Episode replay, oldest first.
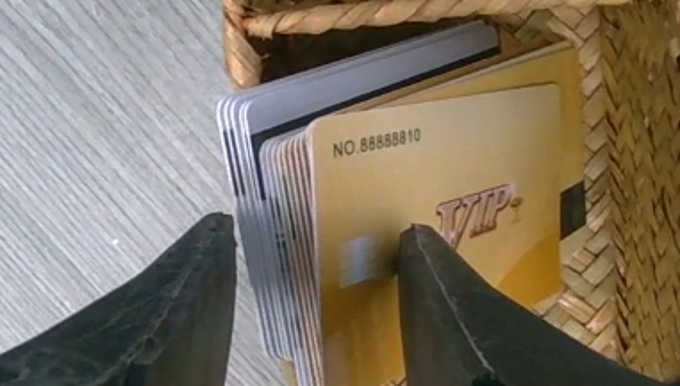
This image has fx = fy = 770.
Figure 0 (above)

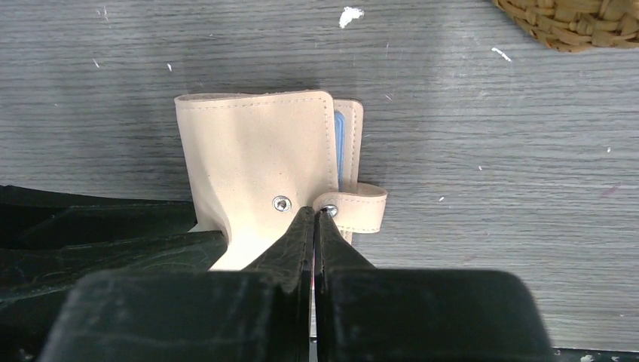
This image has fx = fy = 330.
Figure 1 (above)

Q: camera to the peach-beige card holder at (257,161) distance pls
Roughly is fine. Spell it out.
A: fourteen centimetres
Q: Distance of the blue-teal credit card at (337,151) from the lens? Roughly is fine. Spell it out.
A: fourteen centimetres
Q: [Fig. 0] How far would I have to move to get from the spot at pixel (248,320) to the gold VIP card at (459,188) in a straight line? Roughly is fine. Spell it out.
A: ten centimetres
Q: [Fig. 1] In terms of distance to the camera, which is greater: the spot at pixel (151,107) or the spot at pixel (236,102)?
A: the spot at pixel (151,107)
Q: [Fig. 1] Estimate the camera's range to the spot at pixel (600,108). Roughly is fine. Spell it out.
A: fourteen centimetres
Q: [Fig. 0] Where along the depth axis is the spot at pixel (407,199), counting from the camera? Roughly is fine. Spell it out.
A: fifteen centimetres
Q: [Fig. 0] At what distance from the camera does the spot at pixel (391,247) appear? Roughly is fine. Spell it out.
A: fifteen centimetres
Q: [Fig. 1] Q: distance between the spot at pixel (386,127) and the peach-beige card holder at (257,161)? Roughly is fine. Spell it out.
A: six centimetres
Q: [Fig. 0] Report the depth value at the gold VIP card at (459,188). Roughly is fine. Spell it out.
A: sixteen centimetres
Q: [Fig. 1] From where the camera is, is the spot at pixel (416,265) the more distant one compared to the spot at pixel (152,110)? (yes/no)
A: yes
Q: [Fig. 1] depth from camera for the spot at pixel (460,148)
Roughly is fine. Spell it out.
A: fifteen centimetres
